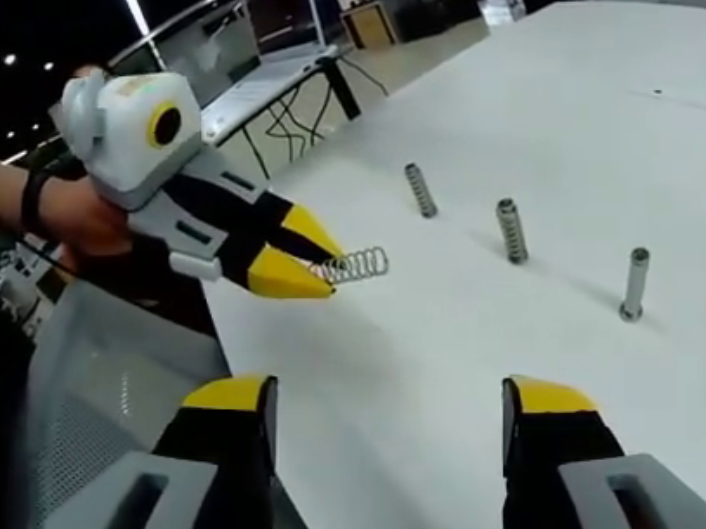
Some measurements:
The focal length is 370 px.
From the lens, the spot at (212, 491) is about 2.3 inches away.
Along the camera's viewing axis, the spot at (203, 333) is 15.1 inches out.
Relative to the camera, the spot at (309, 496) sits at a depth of 8.5 inches.
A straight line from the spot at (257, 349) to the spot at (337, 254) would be 6.7 inches long.
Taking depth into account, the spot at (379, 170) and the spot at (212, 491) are 18.0 inches apart.
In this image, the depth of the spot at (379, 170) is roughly 18.8 inches.
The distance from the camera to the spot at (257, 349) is 13.5 inches.
